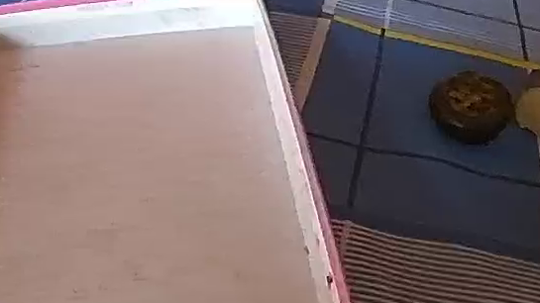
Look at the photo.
Moving sideways at a steady speed, the pink-rimmed tray at (96, 167) would exit the picture quickest by heading which way, left or right?
=> left
To hold on to the dark wrinkled fruit at (471, 105) for as long as possible while panning, which way should the camera go, left or right?
=> right
